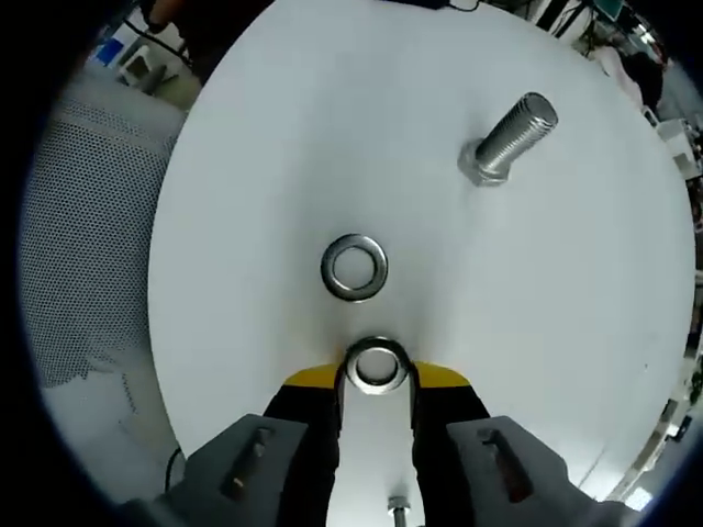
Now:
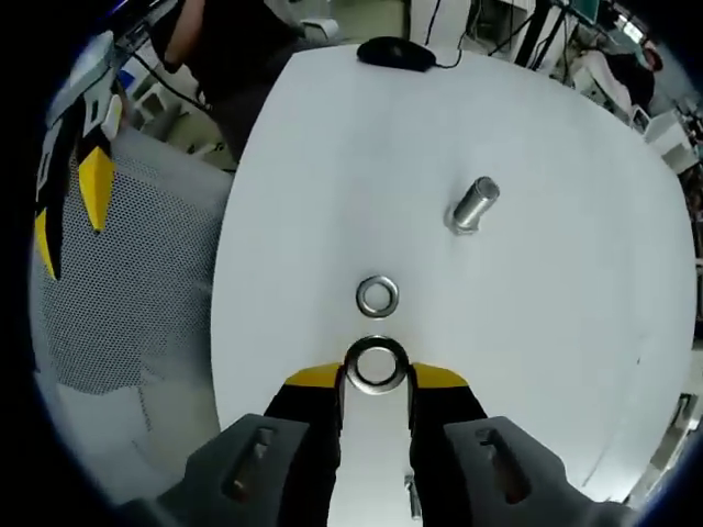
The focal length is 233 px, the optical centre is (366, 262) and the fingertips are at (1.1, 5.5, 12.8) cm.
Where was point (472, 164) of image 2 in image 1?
[494, 102]
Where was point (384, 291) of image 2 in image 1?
[366, 260]
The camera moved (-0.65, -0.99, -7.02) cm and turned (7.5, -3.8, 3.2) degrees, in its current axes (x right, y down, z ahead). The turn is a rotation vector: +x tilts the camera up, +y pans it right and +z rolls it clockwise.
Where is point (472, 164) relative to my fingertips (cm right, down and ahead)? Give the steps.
Match in image 1: (494, 102)
Lens distortion: too large to triangulate
Estimated depth ≈ 20.8 cm
Right of the camera ≈ 11.0 cm
Down from the camera ≈ -10.2 cm
From the fingertips = (right, down, depth) − fingertips = (11.0, -10.2, 20.8) − (1.1, 5.5, 12.8) = (9.9, -15.7, 8.0) cm
Between the fingers? no
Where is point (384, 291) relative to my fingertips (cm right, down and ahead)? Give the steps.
Match in image 1: (366, 260)
Lens distortion: small
Corrected for the turn = (366, 260) rotated by (-7.5, 3.8, -3.2) degrees = (382, 290)
Disparity in x = 382 − 384 = -2 px, too small to triangulate
Estimated depth ≈ 19.7 cm
Right of the camera = (x − centre x) × depth / focal length = (384 − 366) × 19.7 / 233 = 1.5 cm
Down from the camera = (y − centre y) × depth / focal length = (291 − 262) × 19.7 / 233 = 2.5 cm
From the fingertips = (right, down, depth) − fingertips = (1.5, 2.5, 19.7) − (1.1, 5.5, 12.8) = (0.4, -3.0, 6.9) cm
Between the fingers? no
